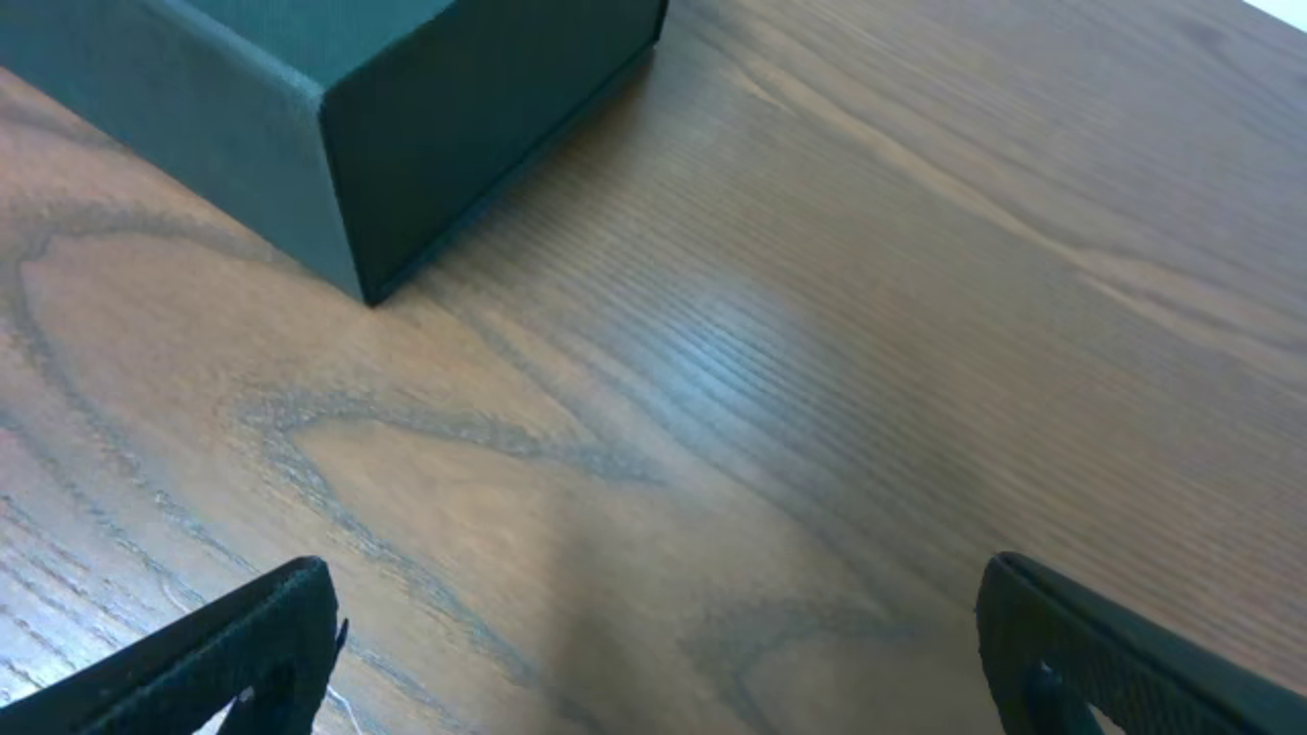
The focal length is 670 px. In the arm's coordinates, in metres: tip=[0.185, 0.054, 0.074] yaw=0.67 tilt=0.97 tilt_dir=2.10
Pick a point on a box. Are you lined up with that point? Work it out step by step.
Box: at (342, 115)
Spot straight below the gripper: (580, 669)
Offset right in the image ≈ -0.067 m
Offset up in the image ≈ 0.103 m
Image right, in the arm's axes = (cos(yaw), sin(yaw)) = (cos(0.67), sin(0.67)) = (0.784, 0.621)
Image up, in the arm's axes = (-sin(yaw), cos(yaw)) = (-0.621, 0.784)
Move = offset right × image right + offset up × image up = -0.067 × (0.784, 0.621) + 0.103 × (-0.621, 0.784) = (-0.116, 0.039) m
New position = tip + move = (0.185, 0.054) + (-0.116, 0.039) = (0.069, 0.093) m
Length of the move = √((-0.116)² + 0.039²) = 0.122 m
Lined up (within 0.02 m)? 0.122 ≥ 0.02, so no
